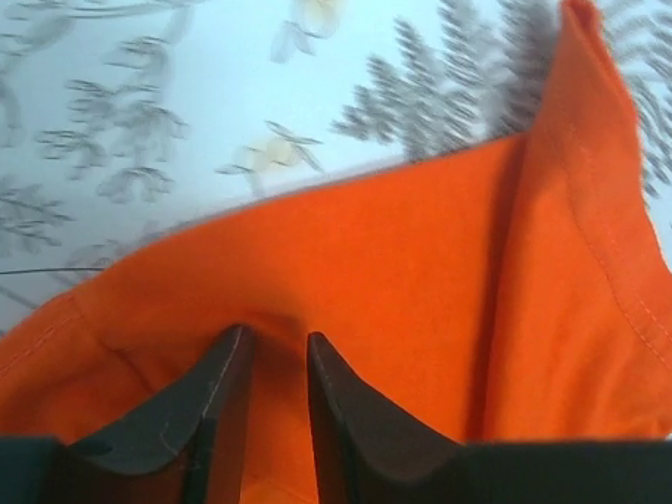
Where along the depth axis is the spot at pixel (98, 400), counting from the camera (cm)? 13.6
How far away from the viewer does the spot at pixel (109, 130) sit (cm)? 13.0
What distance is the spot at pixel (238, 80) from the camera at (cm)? 13.9
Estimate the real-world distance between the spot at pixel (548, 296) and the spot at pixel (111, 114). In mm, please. 128
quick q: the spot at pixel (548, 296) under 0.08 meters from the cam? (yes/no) No.
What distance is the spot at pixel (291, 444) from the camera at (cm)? 15.9
